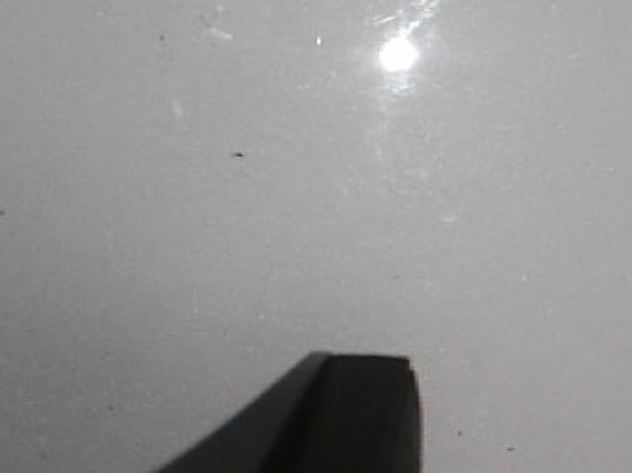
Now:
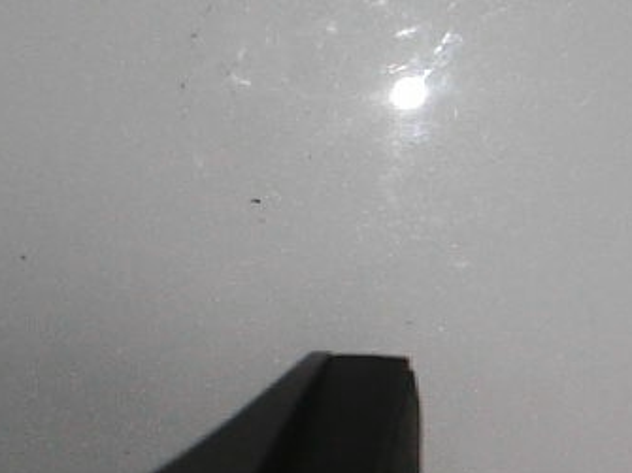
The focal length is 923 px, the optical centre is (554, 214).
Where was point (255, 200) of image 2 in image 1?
[238, 154]
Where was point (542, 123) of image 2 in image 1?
[531, 77]
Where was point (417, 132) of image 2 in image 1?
[403, 85]
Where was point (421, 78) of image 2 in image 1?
[407, 30]
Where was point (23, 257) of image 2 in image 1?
[0, 212]
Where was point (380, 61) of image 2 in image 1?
[364, 12]
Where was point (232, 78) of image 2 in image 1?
[213, 29]
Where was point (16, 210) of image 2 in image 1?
out of view
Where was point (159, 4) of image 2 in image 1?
out of view
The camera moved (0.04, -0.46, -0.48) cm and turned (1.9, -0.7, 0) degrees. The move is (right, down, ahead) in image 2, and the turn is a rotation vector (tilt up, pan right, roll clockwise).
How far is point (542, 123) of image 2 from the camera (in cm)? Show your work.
In image 1: (531, 77)
Lens distortion: small
Without the rotation = (531, 77) rotated by (-1.9, 0.7, 0) degrees = (542, 108)
Shift in y = 108 − 123 = -15 px
Pixels from centre = 108 − 214 = -106 px
Depth = (focal length × move down − pixels from centre × move ahead) / shift = (923 × (-0.46) − (-106) × (-0.48)) / (-15) = (-424.58 − 50.88) / (-15) = -475.46 / (-15) = 31.7 cm
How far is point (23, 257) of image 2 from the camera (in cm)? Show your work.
In image 1: (0, 212)
Lens distortion: small
Without the rotation = (0, 212) rotated by (-1.9, 0.7, 0) degrees = (15, 243)
Shift in y = 243 − 257 = -14 px
Pixels from centre = 243 − 214 = 29 px
Depth = (focal length × move down − pixels from centre × move ahead) / shift = (923 × (-0.46) − 29 × (-0.48)) / (-14) = (-424.58 − (-13.92)) / (-14) = -410.66 / (-14) = 29.3 cm
